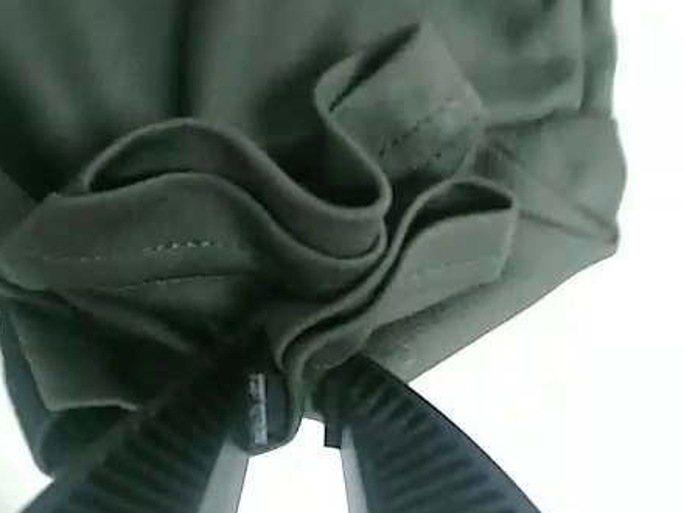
depth at point (x=383, y=380)	0.122 m
camera range to point (x=664, y=41)	0.161 m
point (x=627, y=157) range from camera	0.173 m
point (x=429, y=506) vs point (x=621, y=395) closest	point (x=429, y=506)
lens-to-point (x=254, y=487) distance	0.231 m
